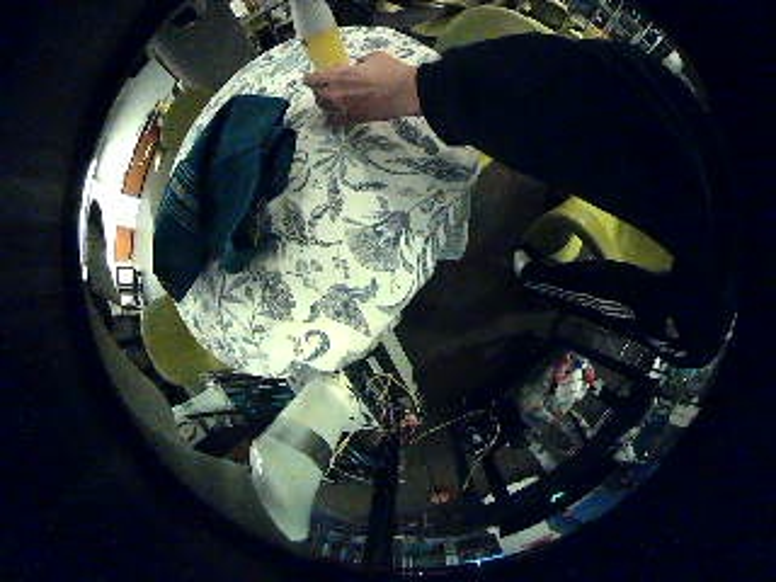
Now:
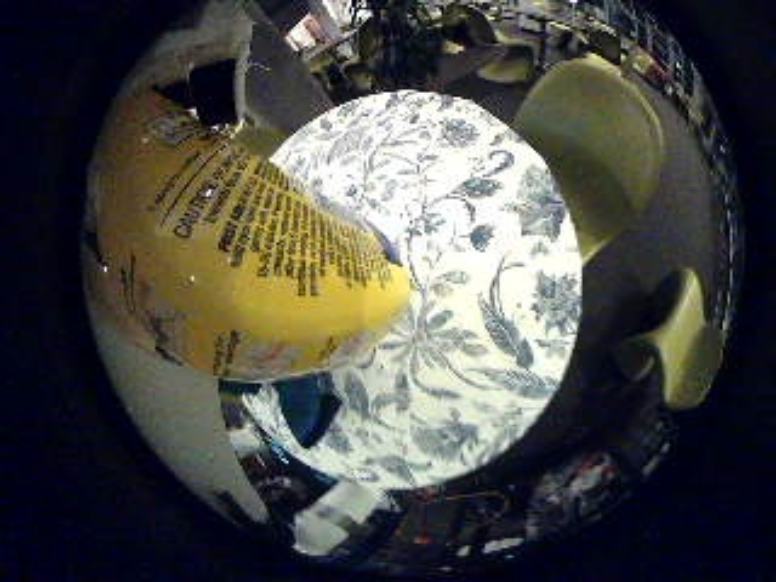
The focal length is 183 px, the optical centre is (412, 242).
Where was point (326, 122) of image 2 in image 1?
[267, 56]
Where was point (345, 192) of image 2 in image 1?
[286, 85]
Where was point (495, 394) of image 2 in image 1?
[415, 177]
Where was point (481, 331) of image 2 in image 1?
[392, 134]
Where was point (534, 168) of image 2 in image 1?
[429, 56]
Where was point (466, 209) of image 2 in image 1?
hidden
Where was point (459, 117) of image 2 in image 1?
[378, 36]
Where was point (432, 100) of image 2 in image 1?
[360, 30]
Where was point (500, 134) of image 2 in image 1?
[406, 41]
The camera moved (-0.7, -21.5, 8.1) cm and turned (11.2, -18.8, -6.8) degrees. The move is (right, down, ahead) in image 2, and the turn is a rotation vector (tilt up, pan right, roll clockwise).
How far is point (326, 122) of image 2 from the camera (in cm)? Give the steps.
Match in image 1: (267, 56)
Lens distortion: too large to triangulate
Estimated depth ≈ 45.2 cm
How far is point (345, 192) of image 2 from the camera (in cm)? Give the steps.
Match in image 1: (286, 85)
Lens distortion: too large to triangulate
Estimated depth ≈ 32.3 cm
